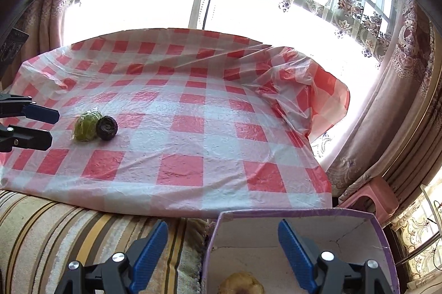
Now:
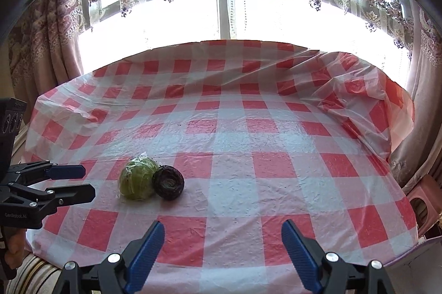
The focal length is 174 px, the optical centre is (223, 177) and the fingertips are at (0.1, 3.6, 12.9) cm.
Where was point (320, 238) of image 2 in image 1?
[207, 174]
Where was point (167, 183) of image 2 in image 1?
[105, 127]
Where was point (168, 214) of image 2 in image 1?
[101, 149]
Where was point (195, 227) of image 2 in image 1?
[116, 157]
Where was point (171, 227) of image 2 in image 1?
[101, 156]
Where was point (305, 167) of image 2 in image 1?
[214, 128]
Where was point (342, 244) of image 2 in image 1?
[227, 182]
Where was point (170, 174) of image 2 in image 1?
[108, 122]
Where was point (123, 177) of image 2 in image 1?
[77, 123]
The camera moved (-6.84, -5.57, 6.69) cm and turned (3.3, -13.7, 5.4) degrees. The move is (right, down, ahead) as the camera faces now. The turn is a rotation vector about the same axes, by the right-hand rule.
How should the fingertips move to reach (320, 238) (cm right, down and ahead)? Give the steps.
Same point in image 1: (207, 174)
Lens distortion: too large to triangulate
Estimated depth ≈ 15.2 cm
Right of the camera ≈ 10.1 cm
Down from the camera ≈ 6.3 cm
From the fingertips = (right, down, depth) − fingertips = (10.1, 6.3, 15.2) − (0.1, 3.6, 12.9) = (10.0, 2.7, 2.3) cm
Between the fingers? no
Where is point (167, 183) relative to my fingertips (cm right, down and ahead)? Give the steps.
Same point in image 1: (105, 127)
Lens distortion: too large to triangulate
Estimated depth ≈ 19.0 cm
Right of the camera ≈ -6.4 cm
Down from the camera ≈ 0.6 cm
From the fingertips = (right, down, depth) − fingertips = (-6.4, 0.6, 19.0) − (0.1, 3.6, 12.9) = (-6.5, -3.0, 6.1) cm
Between the fingers? no
